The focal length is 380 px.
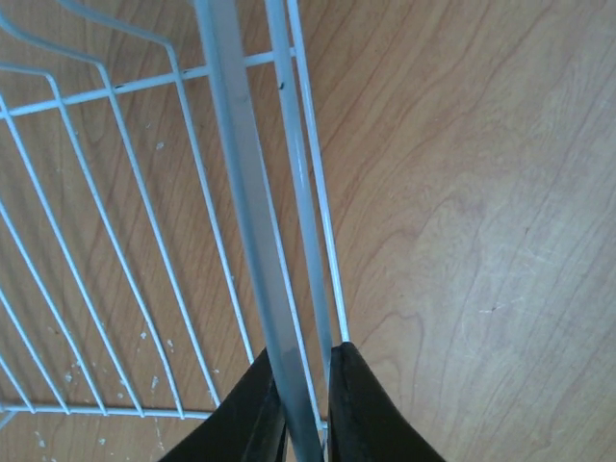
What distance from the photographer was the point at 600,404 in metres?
0.175

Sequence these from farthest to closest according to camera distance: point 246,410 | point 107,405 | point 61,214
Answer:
point 107,405
point 61,214
point 246,410

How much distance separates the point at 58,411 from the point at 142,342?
0.105 metres

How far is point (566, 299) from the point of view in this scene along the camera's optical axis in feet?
0.536

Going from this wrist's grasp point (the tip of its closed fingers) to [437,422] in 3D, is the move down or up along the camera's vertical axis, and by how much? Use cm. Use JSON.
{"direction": "down", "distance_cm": 7.0}

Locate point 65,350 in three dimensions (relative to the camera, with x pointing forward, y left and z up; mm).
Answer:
(247, 160, -81)

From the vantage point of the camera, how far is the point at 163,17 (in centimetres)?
16.4

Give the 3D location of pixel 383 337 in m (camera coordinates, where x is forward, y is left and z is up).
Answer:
(0.190, -0.038, -0.055)

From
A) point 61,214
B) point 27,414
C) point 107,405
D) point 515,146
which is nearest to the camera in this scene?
point 515,146

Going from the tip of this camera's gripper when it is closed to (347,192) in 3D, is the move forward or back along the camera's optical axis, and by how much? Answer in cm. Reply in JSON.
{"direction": "forward", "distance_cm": 7.5}

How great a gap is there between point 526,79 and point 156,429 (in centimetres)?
28.9

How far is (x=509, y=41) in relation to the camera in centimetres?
13.8

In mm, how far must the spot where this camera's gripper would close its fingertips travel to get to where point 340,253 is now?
89

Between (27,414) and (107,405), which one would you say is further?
(27,414)

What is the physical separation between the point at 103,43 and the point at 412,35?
0.140 meters

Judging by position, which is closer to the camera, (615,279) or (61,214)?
(615,279)

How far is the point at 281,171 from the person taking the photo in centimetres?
17.4

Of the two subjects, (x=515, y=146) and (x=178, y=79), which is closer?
(x=515, y=146)

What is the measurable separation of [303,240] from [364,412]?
121mm

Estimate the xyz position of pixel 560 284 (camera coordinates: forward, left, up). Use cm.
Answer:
(16.2, -11.0, -2.4)

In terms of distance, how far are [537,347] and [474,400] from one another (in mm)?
42

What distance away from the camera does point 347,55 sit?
0.500ft

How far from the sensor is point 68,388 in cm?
25.8

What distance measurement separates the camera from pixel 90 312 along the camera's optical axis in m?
0.227

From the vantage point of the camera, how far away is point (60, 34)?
0.582 ft

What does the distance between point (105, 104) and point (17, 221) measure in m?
0.099

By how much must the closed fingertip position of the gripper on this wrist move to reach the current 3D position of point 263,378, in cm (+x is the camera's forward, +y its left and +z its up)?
(-2.3, 1.0, 0.4)
